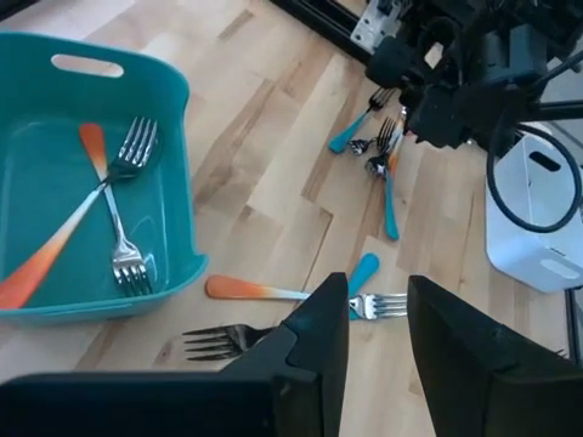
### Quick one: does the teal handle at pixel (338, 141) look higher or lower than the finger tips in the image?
Higher.

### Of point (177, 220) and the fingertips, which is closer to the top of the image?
Point (177, 220).

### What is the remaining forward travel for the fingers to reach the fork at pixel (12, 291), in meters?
0.107 m.

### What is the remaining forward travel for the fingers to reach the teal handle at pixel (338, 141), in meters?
0.393 m.

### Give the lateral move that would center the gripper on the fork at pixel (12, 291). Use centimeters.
Left by 20.8 cm.

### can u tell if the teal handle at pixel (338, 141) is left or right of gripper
Left.

